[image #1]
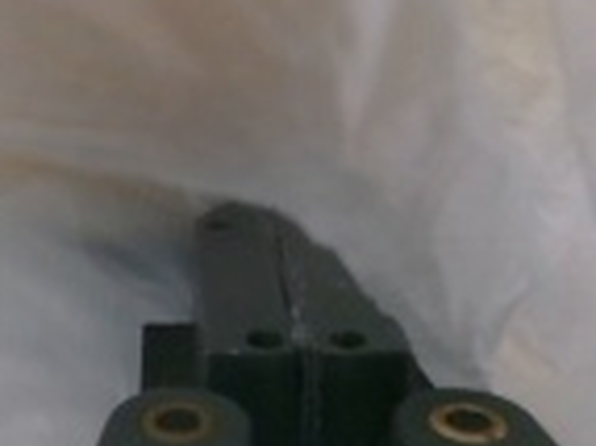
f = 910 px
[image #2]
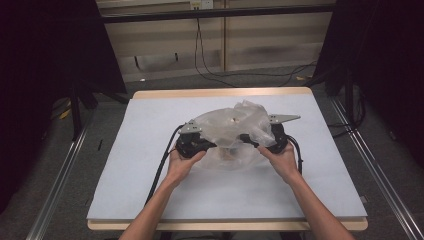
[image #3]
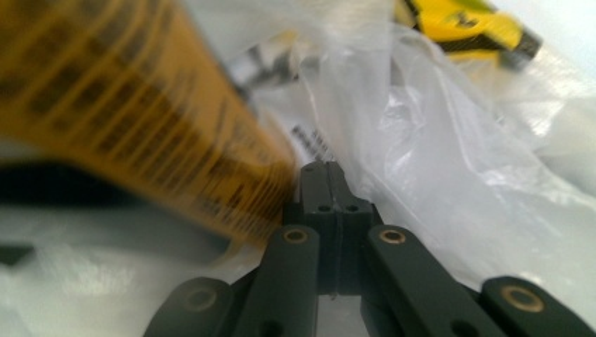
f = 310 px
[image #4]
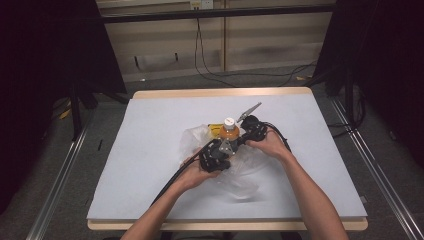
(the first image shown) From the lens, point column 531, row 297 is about 18.6 cm away.
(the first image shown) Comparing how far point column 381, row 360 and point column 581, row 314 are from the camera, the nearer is point column 381, row 360.
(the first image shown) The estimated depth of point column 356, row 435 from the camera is 7.9 cm.
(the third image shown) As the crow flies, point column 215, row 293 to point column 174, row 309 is 0.7 cm.
